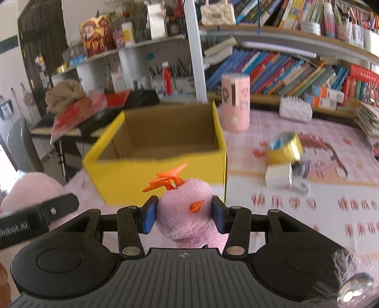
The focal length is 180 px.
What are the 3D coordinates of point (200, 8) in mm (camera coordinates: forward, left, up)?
(472, -65, 548)

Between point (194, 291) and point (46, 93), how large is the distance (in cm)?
129.3

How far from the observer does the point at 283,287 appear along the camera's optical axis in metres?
0.035

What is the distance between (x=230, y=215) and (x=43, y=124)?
1.272 m

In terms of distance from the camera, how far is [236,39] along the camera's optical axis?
602mm

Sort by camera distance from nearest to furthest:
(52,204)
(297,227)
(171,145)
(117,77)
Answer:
(297,227)
(52,204)
(171,145)
(117,77)

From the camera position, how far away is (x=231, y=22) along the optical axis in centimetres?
47.3

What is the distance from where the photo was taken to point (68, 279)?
0.117 ft

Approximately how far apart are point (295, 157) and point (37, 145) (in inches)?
112.36

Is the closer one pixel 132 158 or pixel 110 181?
pixel 110 181

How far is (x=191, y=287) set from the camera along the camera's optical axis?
0.041 m

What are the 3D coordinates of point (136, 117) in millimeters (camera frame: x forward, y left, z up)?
(442, 123, 105)

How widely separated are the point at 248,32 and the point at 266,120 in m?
0.383

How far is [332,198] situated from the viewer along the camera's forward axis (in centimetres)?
26.4

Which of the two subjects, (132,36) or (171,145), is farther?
(132,36)

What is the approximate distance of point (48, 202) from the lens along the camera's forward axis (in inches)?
4.02

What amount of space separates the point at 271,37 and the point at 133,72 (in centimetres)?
72.3

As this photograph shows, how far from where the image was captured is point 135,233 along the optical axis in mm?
68

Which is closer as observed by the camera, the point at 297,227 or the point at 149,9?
the point at 297,227

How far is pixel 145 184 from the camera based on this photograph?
287 mm

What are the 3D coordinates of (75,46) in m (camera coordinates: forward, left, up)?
(0.812, 0.689, 0.714)

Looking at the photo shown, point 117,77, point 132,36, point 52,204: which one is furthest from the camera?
point 117,77

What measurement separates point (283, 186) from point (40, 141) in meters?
2.827
